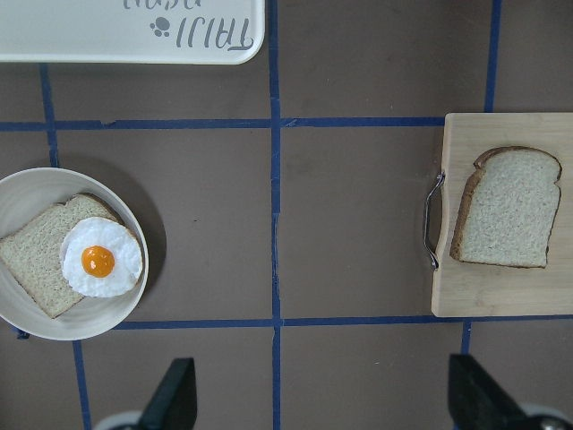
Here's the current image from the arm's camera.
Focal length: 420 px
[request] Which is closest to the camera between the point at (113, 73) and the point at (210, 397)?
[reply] point at (113, 73)
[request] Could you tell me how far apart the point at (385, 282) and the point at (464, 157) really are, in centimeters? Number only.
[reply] 17.0
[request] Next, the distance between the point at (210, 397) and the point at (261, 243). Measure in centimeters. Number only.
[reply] 21.4
